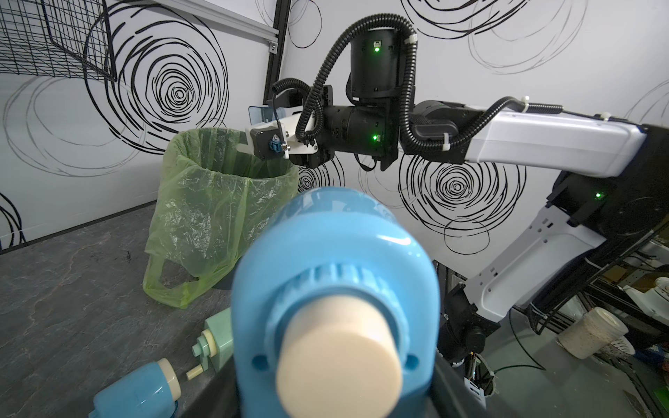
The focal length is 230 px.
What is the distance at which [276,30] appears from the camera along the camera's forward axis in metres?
0.705

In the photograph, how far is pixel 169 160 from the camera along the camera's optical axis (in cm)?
34.6

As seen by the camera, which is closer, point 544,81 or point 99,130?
point 99,130

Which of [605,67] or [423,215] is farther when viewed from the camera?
[423,215]

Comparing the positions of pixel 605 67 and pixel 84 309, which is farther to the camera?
pixel 605 67

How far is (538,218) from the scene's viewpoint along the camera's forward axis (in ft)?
1.191

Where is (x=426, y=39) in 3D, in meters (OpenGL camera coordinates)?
(0.234, 0.402, -0.582)

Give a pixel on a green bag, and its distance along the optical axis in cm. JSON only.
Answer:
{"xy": [217, 202], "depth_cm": 32.8}

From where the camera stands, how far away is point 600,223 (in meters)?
0.300

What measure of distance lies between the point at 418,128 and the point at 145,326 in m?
0.488

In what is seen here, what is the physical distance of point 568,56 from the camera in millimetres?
488

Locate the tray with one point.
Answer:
[263, 114]

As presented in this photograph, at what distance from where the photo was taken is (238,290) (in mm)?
60

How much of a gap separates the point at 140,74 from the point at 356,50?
0.499 meters

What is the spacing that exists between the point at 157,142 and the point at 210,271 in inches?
16.41

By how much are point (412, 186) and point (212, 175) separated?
1.882 ft

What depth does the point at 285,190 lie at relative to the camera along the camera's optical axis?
0.388 m

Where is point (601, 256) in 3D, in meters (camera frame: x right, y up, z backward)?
(0.644, -0.100, -0.557)

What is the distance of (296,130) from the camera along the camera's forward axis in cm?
28.2
